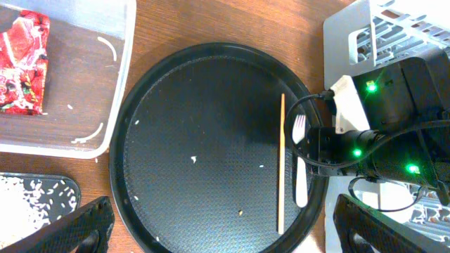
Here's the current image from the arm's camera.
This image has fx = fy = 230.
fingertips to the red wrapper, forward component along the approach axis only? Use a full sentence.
To be level with the red wrapper, the gripper must still advance 20.7 cm.
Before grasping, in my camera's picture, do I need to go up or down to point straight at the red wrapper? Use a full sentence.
To face the red wrapper head-on, the arm should shift in its camera frame up.
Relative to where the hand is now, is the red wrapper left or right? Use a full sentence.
Relative to my fingers, the red wrapper is on my left.
